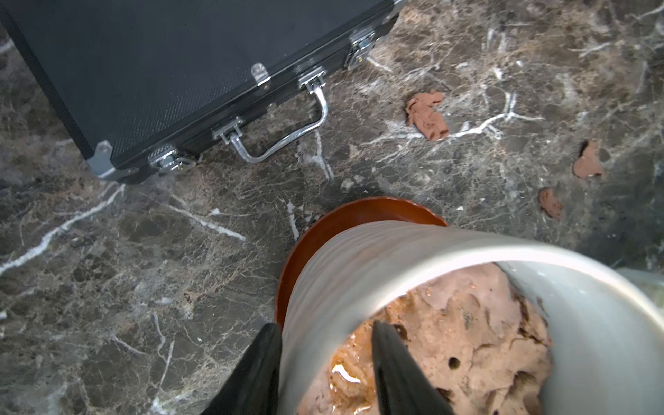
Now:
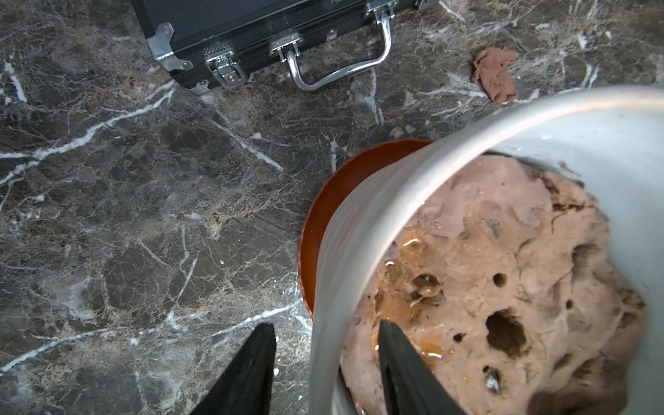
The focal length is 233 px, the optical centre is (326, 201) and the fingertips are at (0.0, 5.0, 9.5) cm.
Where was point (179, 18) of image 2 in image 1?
[116, 134]
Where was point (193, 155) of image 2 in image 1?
[155, 242]
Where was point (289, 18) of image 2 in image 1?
[227, 110]
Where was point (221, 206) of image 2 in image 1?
[190, 286]
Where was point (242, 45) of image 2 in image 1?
[185, 139]
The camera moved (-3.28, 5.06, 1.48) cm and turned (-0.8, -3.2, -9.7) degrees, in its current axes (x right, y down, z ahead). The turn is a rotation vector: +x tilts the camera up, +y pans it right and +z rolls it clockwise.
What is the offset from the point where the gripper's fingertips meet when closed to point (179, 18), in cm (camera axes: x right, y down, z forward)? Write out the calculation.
Same point in image 1: (116, 134)
Lens distortion: small, but non-square pixels can throw off triangulation
Depth ~ 17.4 cm
Right of the camera ~ -11.0 cm
Down from the camera ~ -12.8 cm
Offset = (right, down, depth) - fingertips = (-11.0, -12.8, 17.4) - (0.0, 5.0, 9.5) = (-11.0, -17.8, 7.9) cm
If I closed now, would that point be between the fingertips? no
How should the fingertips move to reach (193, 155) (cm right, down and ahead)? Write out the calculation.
Same point in image 1: (155, 242)
Lens distortion: small, but non-square pixels can throw off triangulation
Depth ~ 23.4 cm
Right of the camera ~ -13.3 cm
Down from the camera ~ -4.3 cm
Offset = (right, down, depth) - fingertips = (-13.3, -4.3, 23.4) - (0.0, 5.0, 9.5) = (-13.3, -9.3, 13.9) cm
If I closed now, would that point be between the fingertips? no
